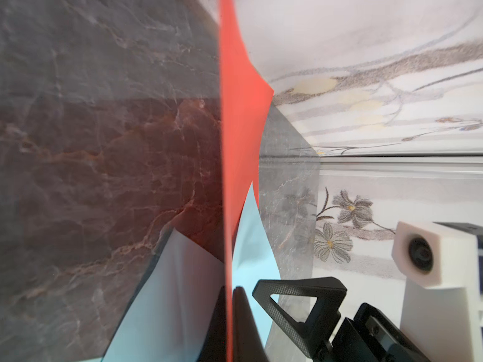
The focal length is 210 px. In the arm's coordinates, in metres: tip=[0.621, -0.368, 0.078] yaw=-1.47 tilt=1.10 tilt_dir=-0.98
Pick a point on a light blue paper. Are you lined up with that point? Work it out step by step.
Light blue paper: pixel (247, 253)
Where the gripper would land if it went straight down: (149, 271)
Gap right in the image ~ 0.118 m
Gap up in the image ~ -0.025 m (measured in the arm's xy plane; from this camera angle, the point appears above the landing spot)
Image right, in the arm's axes = (cos(yaw), sin(yaw)) = (cos(-1.47), sin(-1.47)) = (0.101, -0.995)
Image up, in the arm's axes = (-sin(yaw), cos(yaw)) = (0.995, 0.101)
Move = gap right * image right + gap up * image up = 0.118 * (0.101, -0.995) + (-0.025) * (0.995, 0.101) = (-0.013, -0.120) m
New position = tip + move = (0.621, -0.368) + (-0.013, -0.120) = (0.608, -0.488) m
Length of the move = sqrt((-0.013)**2 + (-0.120)**2) = 0.121 m
Lined up (within 0.02 m)? 0.121 >= 0.02, so no
